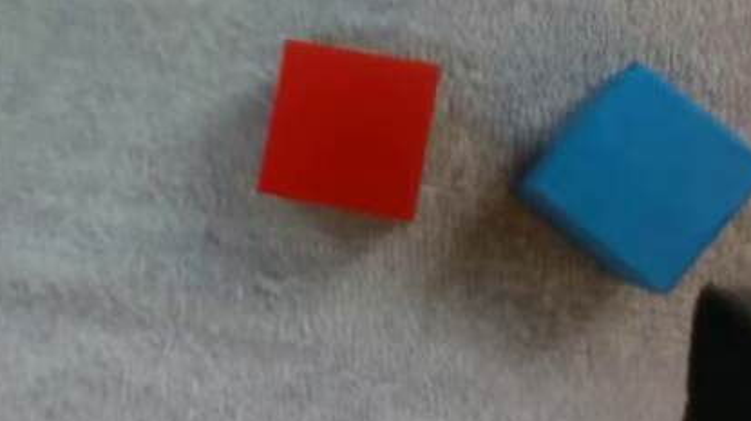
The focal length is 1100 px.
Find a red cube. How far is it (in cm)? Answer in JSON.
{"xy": [353, 111], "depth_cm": 26.5}
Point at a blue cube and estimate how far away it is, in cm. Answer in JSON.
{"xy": [643, 174], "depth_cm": 25.5}
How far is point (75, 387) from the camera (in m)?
0.308
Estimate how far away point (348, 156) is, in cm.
26.4
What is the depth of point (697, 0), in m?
0.298
